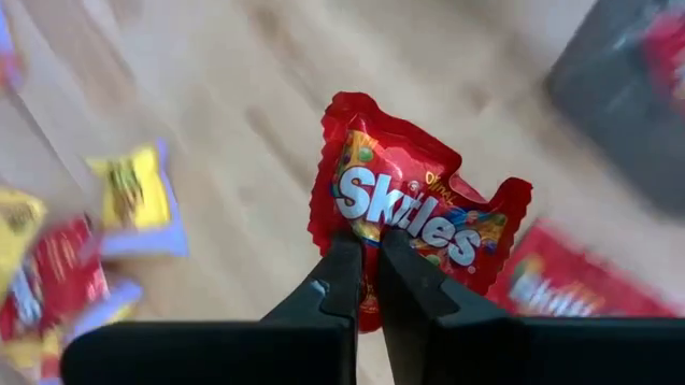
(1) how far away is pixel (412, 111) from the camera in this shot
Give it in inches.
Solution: Approx. 9.2 inches.
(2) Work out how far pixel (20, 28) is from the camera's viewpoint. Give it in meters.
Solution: Approx. 0.291 meters.
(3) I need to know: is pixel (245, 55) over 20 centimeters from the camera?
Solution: Yep.
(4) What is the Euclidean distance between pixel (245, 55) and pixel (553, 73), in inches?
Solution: Approx. 8.3 inches.
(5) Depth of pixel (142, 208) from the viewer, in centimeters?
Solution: Approx. 22.7 centimeters.
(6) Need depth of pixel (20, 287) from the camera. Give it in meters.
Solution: Approx. 0.225 meters.
